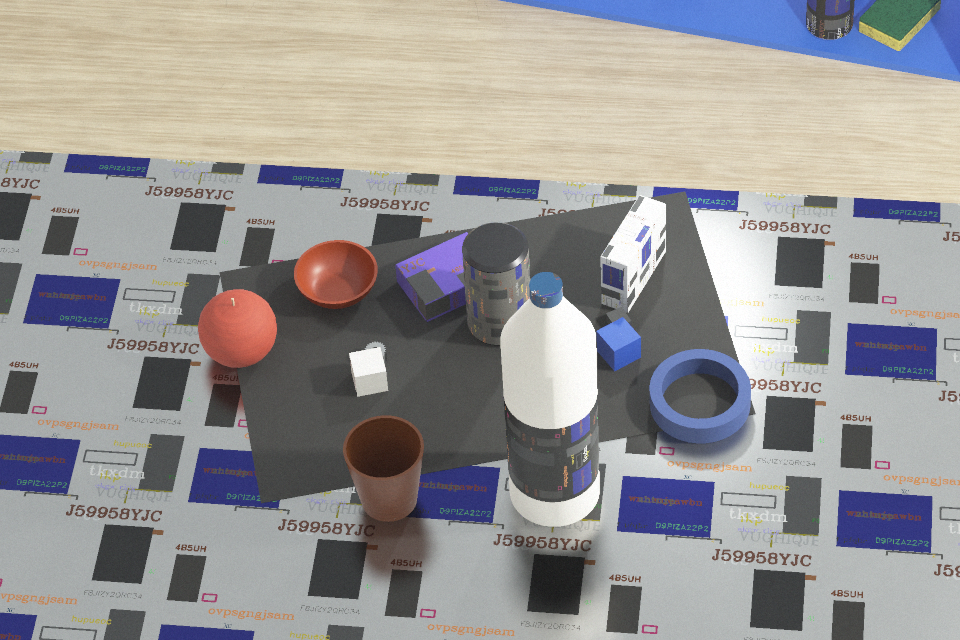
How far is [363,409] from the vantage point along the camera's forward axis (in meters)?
3.063

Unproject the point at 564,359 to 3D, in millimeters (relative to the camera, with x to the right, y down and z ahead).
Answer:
(77, 36, 2779)

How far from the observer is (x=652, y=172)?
163.54 inches

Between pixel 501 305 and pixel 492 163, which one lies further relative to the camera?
pixel 492 163

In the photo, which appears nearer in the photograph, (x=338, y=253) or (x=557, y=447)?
(x=557, y=447)

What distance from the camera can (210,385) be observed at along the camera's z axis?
10.145ft

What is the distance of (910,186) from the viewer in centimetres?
411.7

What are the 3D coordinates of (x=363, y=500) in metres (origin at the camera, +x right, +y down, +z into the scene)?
(-0.112, 0.174, 2.957)

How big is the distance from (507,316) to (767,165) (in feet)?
3.811

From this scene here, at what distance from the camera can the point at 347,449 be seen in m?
2.933

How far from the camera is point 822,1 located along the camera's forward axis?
422.2cm

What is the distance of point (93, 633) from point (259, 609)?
15.9 centimetres

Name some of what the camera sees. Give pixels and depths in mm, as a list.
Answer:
- box (435, 278): 3130 mm

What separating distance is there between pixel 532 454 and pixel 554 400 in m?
0.089

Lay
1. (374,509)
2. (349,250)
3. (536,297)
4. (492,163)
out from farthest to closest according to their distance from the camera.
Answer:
1. (492,163)
2. (349,250)
3. (374,509)
4. (536,297)

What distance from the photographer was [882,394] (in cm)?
304.7

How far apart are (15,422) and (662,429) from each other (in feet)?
2.126

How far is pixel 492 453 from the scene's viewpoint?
3021 mm
